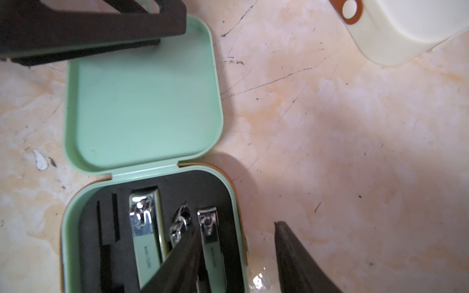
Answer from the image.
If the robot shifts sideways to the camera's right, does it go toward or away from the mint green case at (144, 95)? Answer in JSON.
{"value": "away from"}
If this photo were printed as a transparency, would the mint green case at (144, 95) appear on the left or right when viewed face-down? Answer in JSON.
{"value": "right"}
